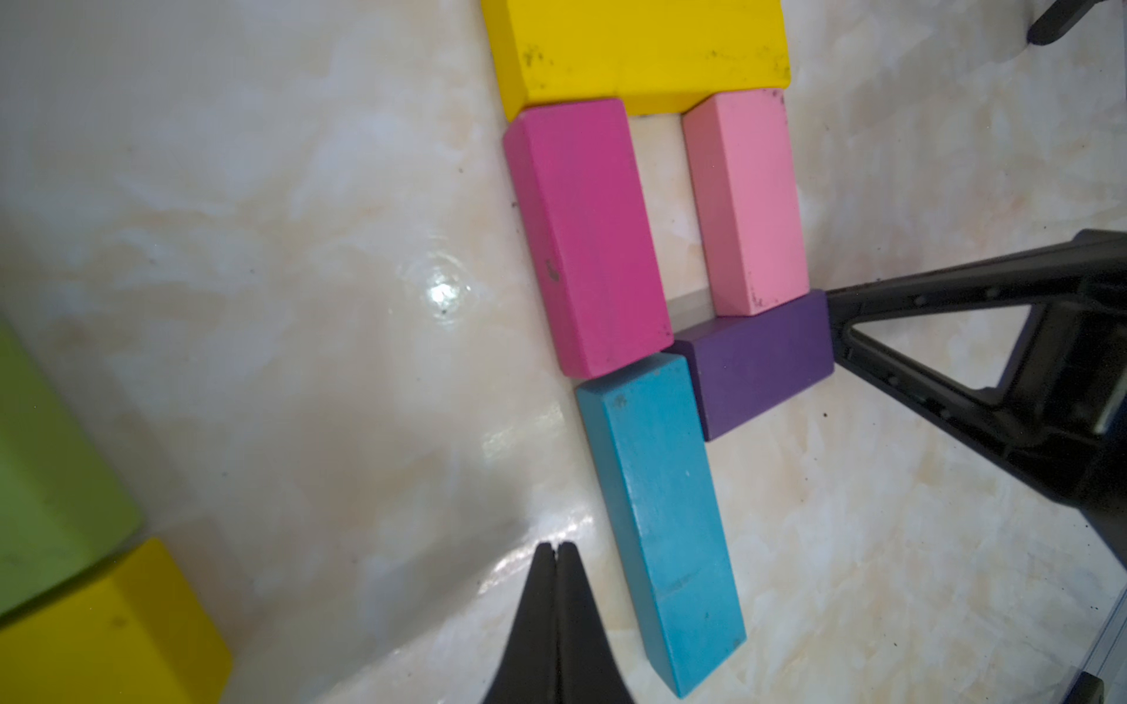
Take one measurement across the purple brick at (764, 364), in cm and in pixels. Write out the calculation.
Real size ≈ 2.9 cm
Opposite edges: (744, 316), (780, 402)
Apparent size = sqrt((780 - 744)^2 + (402 - 316)^2) = 93 px
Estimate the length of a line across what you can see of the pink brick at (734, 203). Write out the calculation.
Real size ≈ 3.1 cm
Opposite edges: (697, 209), (796, 195)
Apparent size = sqrt((796 - 697)^2 + (209 - 195)^2) = 100 px
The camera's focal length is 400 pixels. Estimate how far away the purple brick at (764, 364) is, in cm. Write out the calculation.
Depth = focal length * real size / apparent size = 400 * 2.9 / 93 = 12.5 cm
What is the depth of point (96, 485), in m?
0.066
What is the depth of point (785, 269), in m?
0.123
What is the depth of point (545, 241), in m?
0.094
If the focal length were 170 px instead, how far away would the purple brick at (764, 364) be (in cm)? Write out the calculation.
Depth = focal length * real size / apparent size = 170 * 2.9 / 93 = 5.3 cm
